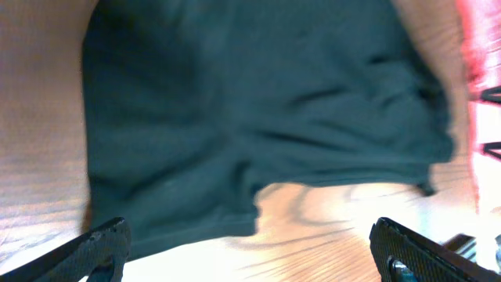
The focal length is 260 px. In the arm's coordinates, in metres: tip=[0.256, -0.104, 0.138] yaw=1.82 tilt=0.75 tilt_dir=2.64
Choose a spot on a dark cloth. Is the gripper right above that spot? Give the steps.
Dark cloth: pixel (249, 94)
Where the gripper would land: (160, 189)
Error right in the picture ~ 0.087 m
Error up in the picture ~ 0.094 m
Picture right, in the arm's axes = (cos(yaw), sin(yaw)) = (cos(1.82), sin(1.82)) = (-0.247, 0.969)
Picture up, in the arm's axes = (-sin(yaw), cos(yaw)) = (-0.969, -0.247)
Move = error right * picture right + error up * picture up = 0.087 * (-0.247, 0.969) + 0.094 * (-0.969, -0.247) = (-0.113, 0.061) m
Target = tip + move = (0.256, -0.104) + (-0.113, 0.061) = (0.143, -0.043) m
Distance to move = sqrt((-0.113)**2 + 0.061**2) = 0.128 m
Lined up (within 0.02 m)? 0.128 >= 0.02, so no
